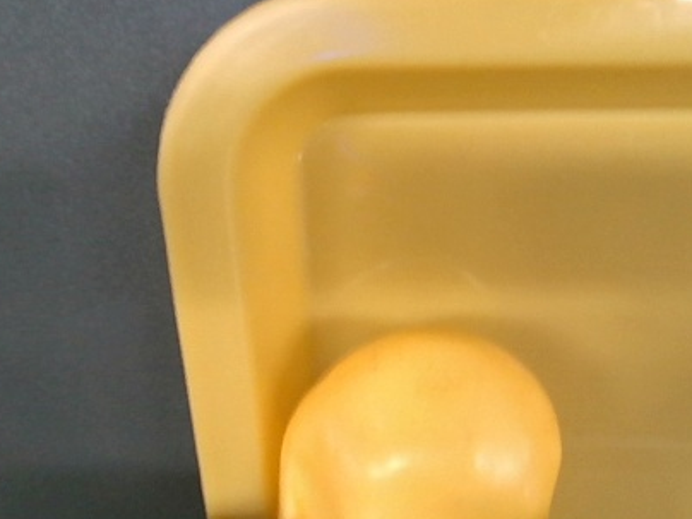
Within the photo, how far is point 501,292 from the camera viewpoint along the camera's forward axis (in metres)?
0.16

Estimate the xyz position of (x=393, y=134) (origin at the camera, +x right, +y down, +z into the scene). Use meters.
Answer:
(0.011, -0.028, 0.152)

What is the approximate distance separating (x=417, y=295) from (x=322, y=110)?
0.157ft

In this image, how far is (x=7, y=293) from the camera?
16.8 centimetres

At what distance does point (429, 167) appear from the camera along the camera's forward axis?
0.504 ft

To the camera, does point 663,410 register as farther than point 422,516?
Yes

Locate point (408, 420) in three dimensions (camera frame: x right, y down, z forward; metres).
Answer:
(0.012, 0.031, 0.124)

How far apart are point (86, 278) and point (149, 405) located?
0.04m

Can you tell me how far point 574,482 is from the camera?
17.3 cm

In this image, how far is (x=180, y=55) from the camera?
0.502ft

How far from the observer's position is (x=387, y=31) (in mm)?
131

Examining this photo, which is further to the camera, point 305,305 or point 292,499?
point 305,305

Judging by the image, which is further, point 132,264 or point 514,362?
point 132,264

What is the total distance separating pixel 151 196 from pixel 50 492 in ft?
0.29

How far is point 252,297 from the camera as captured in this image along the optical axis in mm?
142

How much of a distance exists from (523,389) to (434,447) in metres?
0.02

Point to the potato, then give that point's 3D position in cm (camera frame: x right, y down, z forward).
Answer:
[422, 456], at (1.4, 3.7, 12.2)

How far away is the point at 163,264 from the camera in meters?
0.17
